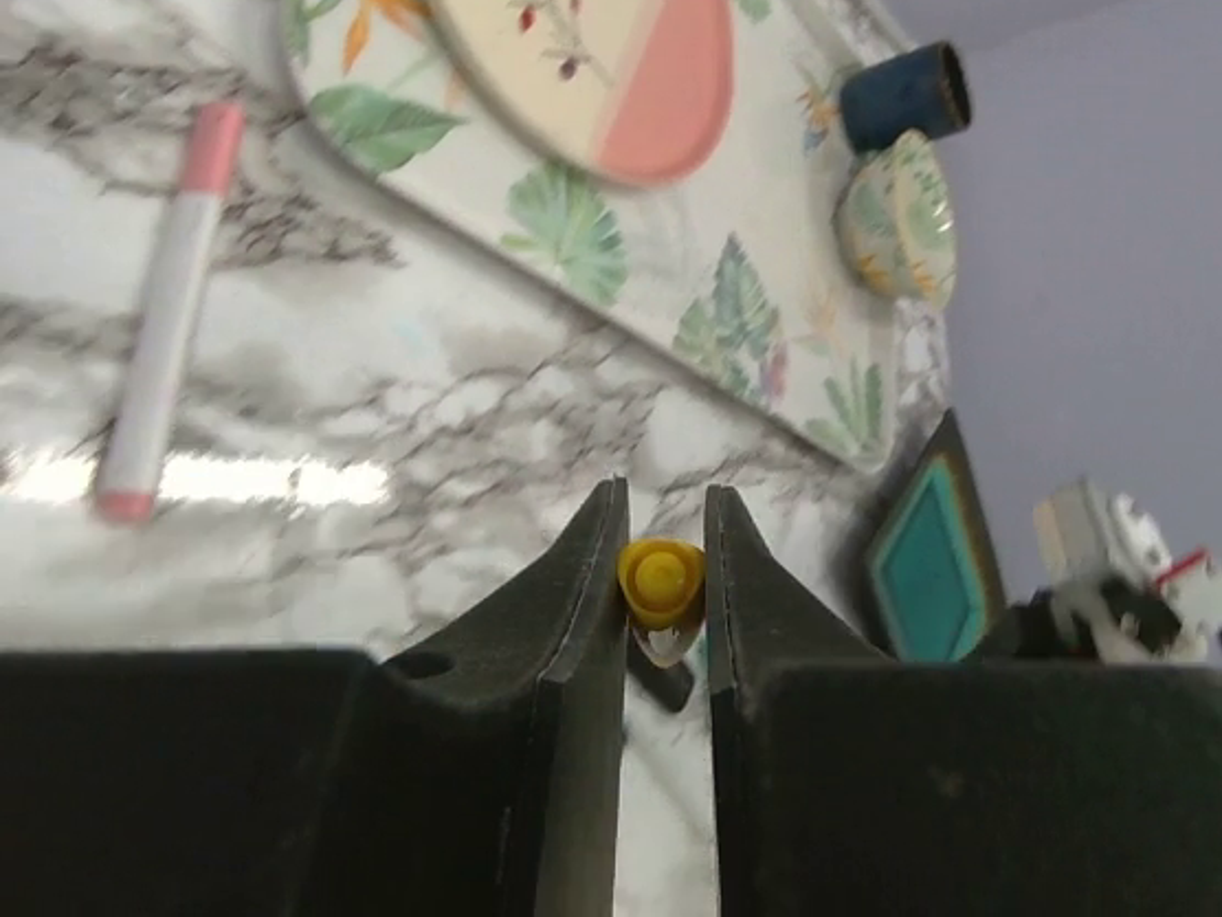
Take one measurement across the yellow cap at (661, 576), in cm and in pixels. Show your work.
Actual size ≈ 1.2 cm
Edges: (661, 539), (661, 630)
Size in pixels = 630 - 539 = 91 px
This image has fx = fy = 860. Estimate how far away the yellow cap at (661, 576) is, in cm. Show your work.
Depth = focal length × actual size / size in pixels = 860 × 1.2 / 91 = 11.3 cm
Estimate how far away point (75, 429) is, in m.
0.22
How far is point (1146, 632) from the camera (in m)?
0.27
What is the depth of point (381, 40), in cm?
30.3
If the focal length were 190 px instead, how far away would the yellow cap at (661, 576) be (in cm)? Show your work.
Depth = focal length × actual size / size in pixels = 190 × 1.2 / 91 = 2.5 cm
